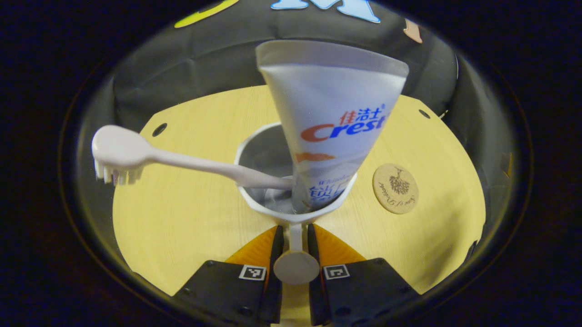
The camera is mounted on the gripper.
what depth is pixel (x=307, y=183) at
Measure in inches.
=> 3.1 in
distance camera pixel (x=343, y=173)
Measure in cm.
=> 6.9 cm
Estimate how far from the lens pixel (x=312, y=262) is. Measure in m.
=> 0.076 m
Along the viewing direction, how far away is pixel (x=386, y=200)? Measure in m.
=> 0.160 m
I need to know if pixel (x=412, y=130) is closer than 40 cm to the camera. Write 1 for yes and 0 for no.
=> 1
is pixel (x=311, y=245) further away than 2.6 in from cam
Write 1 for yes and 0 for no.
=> 1
